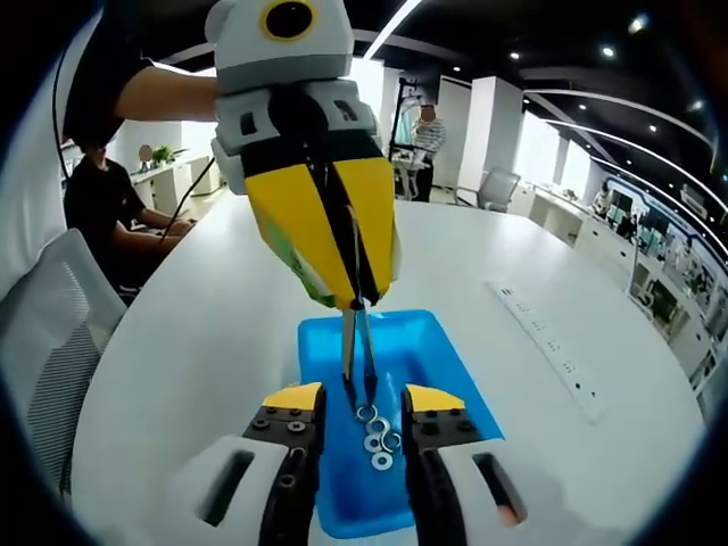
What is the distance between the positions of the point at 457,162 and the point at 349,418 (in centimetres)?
475.9

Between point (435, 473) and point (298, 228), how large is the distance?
7.9 centimetres

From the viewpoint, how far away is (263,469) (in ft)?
0.145

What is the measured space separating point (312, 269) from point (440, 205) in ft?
2.540

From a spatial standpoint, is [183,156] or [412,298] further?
[183,156]

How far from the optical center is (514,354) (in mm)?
243

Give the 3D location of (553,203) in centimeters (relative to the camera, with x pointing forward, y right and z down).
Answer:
(218.1, 230.9, -92.8)

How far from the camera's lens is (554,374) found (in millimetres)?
212

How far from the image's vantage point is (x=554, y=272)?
44.7cm

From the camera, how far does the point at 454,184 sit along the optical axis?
406.4 centimetres

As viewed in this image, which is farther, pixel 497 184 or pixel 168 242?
pixel 497 184

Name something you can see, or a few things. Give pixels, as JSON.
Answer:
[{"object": "tweezers", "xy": [348, 350]}]

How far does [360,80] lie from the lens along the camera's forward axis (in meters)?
3.070

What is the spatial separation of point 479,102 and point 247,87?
15.025 ft

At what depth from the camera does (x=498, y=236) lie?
584 millimetres

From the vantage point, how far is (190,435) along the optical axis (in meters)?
0.128

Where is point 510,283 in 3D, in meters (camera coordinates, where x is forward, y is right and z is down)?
(0.379, 0.262, 0.010)

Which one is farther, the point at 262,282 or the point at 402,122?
the point at 402,122
